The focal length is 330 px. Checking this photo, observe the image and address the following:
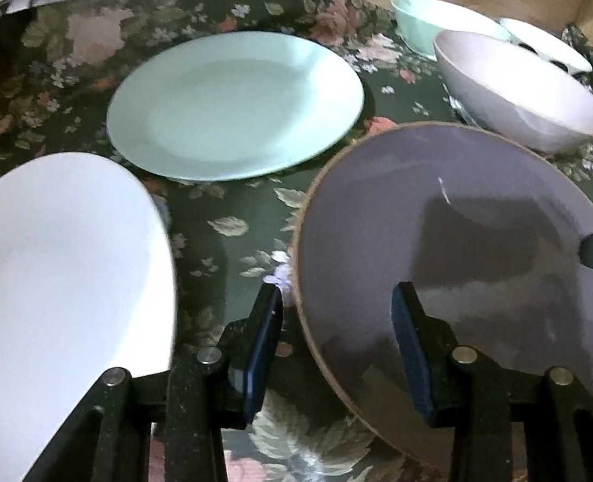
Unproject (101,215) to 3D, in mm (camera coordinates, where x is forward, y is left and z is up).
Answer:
(149, 101, 10)

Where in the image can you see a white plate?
(47, 303)

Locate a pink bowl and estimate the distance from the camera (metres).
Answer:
[516,87], 0.233 metres

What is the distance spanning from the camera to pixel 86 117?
0.215 meters

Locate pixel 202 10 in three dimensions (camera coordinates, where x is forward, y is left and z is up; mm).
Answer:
(217, 85, 185)

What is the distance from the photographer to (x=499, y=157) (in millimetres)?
174

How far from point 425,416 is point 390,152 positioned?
0.463ft

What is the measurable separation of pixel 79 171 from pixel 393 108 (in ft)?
0.718

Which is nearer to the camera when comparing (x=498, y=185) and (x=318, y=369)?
(x=318, y=369)

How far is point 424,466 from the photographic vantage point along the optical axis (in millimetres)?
106

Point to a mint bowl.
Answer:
(424, 17)

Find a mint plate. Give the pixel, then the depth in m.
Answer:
(236, 108), 0.222 m

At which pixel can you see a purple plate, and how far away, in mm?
[473, 238], 159 mm

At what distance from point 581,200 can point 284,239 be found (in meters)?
0.186

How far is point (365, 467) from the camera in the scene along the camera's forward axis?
0.347 ft

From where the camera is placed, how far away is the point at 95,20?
18.5cm

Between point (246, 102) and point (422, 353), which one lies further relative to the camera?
point (246, 102)

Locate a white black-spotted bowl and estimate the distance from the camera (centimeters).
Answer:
(543, 43), 31.1 centimeters

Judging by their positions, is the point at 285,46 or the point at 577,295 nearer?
the point at 577,295

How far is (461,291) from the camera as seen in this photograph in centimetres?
14.3

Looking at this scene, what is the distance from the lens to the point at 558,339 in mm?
122

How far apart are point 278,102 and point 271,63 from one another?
60 mm

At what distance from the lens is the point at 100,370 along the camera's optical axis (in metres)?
0.116
